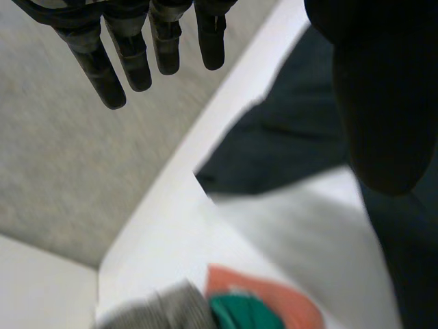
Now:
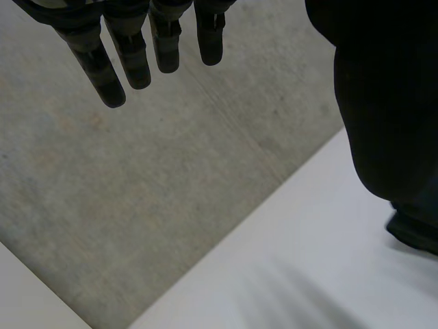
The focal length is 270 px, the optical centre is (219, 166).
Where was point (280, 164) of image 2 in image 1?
[200, 90]
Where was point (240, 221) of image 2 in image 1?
[177, 147]
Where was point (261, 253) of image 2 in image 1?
[194, 168]
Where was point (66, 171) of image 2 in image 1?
out of view
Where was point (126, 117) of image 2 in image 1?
[39, 74]
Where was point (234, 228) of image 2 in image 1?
[173, 154]
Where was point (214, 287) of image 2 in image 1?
[165, 203]
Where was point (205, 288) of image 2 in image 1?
[159, 206]
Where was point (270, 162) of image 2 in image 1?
[191, 90]
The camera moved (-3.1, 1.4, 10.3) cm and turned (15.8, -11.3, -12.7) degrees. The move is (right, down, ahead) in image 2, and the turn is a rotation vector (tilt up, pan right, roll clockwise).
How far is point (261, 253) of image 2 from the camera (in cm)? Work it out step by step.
In image 1: (194, 168)
Lens distortion: small
With the camera's turn undone = (194, 168) rotated by (-15.8, 11.3, 12.7) degrees = (239, 244)
Parallax in x = 239 - 261 = -22 px
Pixels from centre = 239 - 219 = 20 px
Depth = (focal length * move right - pixels from centre * move ahead) / parallax = (270 * (-3.1) - 20 * 10.3) / (-22) = (-837 - 206) / (-22) = -1043 / (-22) = 47.4 cm
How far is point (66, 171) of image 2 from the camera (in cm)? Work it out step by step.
In image 1: out of view, so can't triangulate
Depth by eye ≈ 59.8 cm
